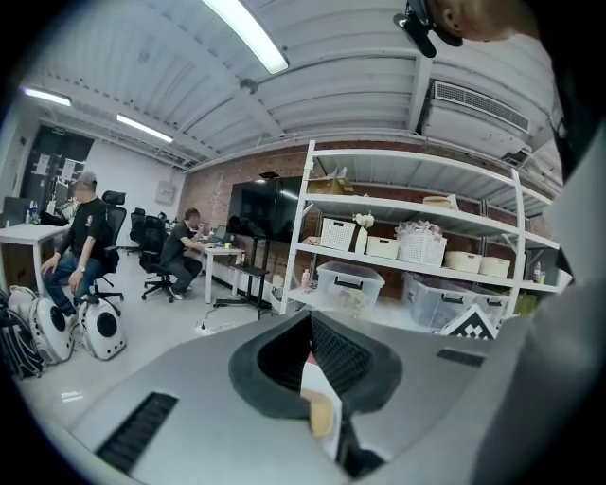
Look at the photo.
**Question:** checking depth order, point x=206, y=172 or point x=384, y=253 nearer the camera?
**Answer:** point x=384, y=253

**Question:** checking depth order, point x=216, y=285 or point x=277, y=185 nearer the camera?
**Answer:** point x=277, y=185

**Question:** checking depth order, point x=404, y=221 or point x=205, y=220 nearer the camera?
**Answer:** point x=404, y=221

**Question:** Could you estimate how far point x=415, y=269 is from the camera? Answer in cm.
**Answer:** 83

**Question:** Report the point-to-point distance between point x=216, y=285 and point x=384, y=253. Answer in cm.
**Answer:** 258

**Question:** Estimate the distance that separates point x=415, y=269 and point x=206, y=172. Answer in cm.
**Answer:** 432

